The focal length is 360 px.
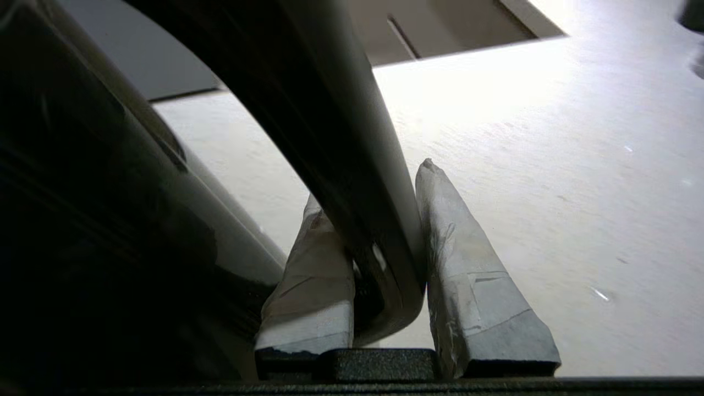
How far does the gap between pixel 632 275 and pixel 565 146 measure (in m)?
0.17

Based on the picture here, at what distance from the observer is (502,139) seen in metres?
0.44

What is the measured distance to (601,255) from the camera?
1.151 ft

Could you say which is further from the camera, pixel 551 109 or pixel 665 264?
pixel 551 109

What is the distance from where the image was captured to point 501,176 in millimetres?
404

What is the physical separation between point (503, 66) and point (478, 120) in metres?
0.13

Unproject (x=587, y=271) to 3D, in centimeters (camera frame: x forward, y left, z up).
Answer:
(34.1, -23.1, -7.2)

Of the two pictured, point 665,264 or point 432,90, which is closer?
point 665,264

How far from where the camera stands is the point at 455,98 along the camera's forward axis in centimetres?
47.7

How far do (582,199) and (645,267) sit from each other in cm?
8.9

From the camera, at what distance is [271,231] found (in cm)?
35.6

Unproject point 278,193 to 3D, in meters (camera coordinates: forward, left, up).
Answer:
(0.384, 0.081, 0.006)

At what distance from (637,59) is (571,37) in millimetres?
102

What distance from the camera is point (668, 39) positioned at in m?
0.57

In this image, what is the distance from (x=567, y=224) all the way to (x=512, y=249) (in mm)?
74

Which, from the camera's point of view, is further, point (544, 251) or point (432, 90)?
point (432, 90)

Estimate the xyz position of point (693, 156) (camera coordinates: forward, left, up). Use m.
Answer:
(0.429, -0.425, 0.053)

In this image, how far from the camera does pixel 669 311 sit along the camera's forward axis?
0.32m

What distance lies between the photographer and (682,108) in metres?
0.48

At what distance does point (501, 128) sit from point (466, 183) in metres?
0.11

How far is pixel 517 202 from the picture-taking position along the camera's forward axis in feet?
1.26
